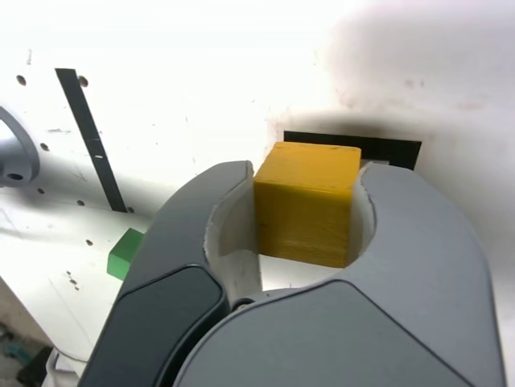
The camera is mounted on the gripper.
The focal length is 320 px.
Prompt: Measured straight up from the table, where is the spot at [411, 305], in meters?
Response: 0.179 metres

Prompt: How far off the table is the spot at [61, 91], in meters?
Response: 0.000 metres

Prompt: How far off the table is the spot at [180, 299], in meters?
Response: 0.183 metres

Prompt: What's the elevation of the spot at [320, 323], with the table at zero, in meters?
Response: 0.185 metres

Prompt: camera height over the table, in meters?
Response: 0.218 metres

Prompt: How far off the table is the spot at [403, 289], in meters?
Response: 0.175 metres

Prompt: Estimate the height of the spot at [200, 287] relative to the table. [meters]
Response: 0.179 metres

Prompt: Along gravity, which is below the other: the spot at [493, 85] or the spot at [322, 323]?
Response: the spot at [493, 85]

